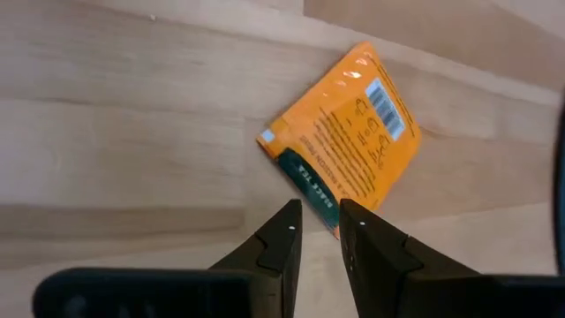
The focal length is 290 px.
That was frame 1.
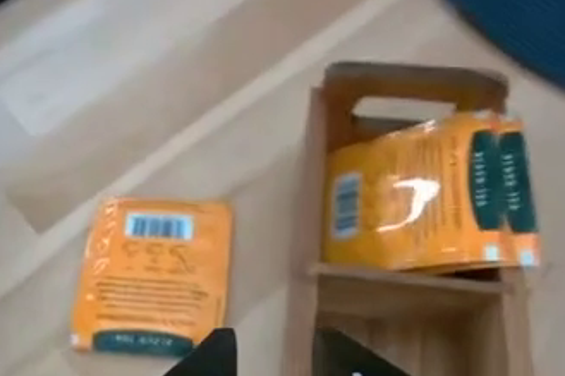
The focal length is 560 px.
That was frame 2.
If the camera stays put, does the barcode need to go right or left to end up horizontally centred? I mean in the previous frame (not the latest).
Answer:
Left
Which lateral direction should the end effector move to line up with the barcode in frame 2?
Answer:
Left
